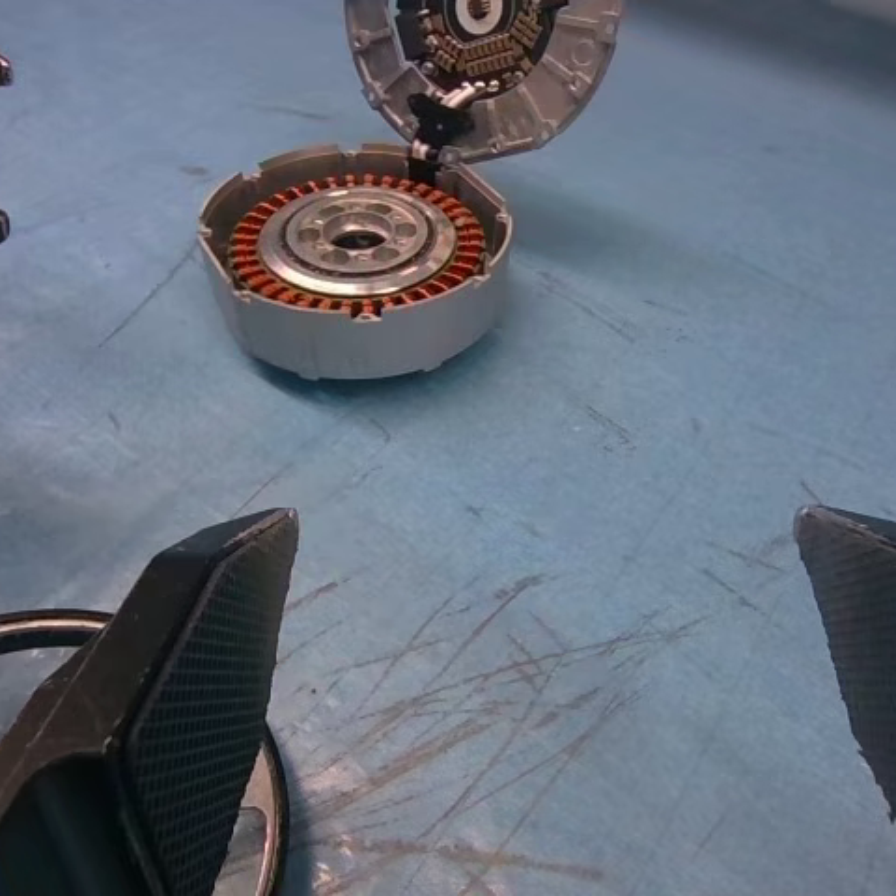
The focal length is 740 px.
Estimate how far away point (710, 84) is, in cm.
38.6
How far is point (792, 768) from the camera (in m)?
0.159
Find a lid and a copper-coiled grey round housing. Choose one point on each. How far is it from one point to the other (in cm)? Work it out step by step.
Lid: pixel (478, 79), depth ≈ 24.5 cm
Copper-coiled grey round housing: pixel (316, 243), depth ≈ 22.8 cm
Offset across the image ≈ 7.9 cm
Depth offset = 24.5 - 22.8 = 1.7 cm
Total distance = √(offset across the image² + depth offset²) = √(7.9² + 1.7²) = 8.1 cm
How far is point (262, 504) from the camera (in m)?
0.198
